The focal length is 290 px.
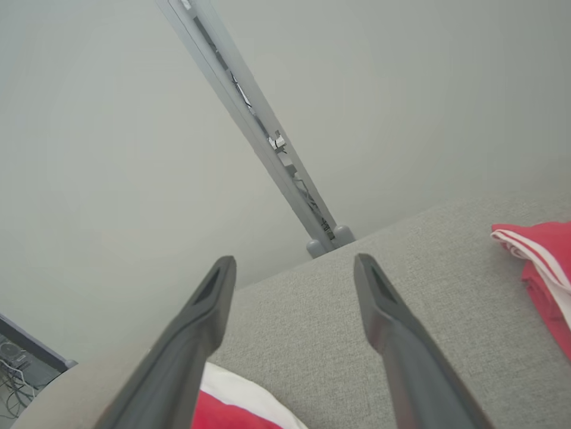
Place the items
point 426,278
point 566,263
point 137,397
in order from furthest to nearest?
1. point 426,278
2. point 566,263
3. point 137,397

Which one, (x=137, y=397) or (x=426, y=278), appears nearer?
(x=137, y=397)

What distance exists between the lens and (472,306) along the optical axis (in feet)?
0.754

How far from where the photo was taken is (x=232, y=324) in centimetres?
39.1

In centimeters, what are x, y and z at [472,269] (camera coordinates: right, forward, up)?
(16.7, 25.7, -4.9)

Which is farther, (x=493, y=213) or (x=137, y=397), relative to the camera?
(x=493, y=213)

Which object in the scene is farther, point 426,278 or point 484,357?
point 426,278

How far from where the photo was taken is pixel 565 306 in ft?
0.556

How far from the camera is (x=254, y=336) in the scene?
0.345m

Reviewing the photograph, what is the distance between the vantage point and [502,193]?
321 mm

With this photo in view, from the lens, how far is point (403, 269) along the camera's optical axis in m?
0.304

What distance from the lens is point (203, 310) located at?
85 millimetres

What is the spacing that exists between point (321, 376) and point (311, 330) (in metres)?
0.054

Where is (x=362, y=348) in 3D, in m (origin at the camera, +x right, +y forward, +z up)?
(0.067, 0.252, -0.117)

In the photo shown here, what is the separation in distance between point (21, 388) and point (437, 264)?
158.7cm

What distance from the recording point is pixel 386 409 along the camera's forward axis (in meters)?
0.204

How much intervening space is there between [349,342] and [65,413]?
1.701ft

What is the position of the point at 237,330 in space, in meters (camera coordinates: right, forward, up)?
(-0.062, 0.374, -0.149)

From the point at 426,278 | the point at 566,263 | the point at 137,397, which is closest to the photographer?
the point at 137,397

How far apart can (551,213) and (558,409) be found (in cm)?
17.9

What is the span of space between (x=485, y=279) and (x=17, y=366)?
1.601 meters

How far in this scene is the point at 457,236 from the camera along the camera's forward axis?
0.990 feet

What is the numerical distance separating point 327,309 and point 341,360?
67mm
